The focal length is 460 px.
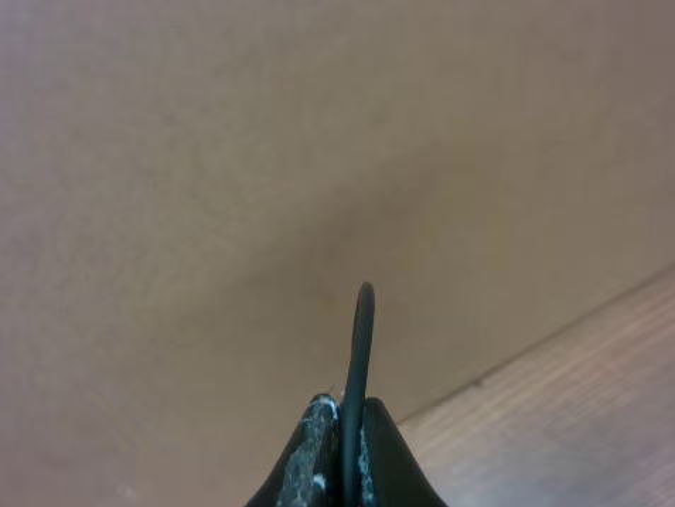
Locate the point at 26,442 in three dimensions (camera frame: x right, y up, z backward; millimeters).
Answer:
(-184, -112, -279)

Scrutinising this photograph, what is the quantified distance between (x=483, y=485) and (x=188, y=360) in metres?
0.269

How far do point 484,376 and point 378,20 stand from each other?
0.349m

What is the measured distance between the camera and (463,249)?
0.319 meters

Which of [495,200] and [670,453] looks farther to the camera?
[670,453]

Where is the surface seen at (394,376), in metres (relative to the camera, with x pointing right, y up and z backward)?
(0.048, -0.102, -0.382)

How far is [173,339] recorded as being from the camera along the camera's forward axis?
0.897 ft

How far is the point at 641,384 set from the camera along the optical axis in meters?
0.390

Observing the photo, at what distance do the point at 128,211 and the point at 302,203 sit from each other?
0.279 feet

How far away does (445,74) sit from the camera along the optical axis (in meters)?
0.233

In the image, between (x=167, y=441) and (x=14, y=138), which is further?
(x=167, y=441)

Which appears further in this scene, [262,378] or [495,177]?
[262,378]

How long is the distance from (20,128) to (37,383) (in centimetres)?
14.7

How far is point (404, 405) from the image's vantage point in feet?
1.368

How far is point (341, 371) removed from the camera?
0.351 m

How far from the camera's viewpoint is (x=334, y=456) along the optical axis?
70 mm

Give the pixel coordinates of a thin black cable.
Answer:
(361, 351)

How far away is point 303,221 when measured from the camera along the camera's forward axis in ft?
0.843
